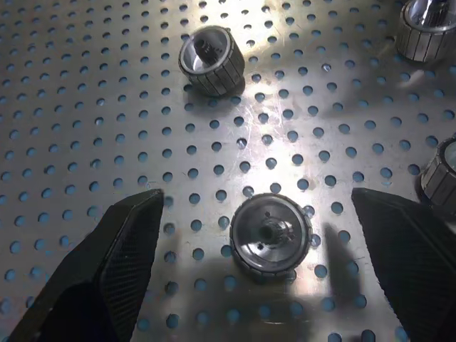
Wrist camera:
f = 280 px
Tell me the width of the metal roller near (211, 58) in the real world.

It's about 3.4 cm across.

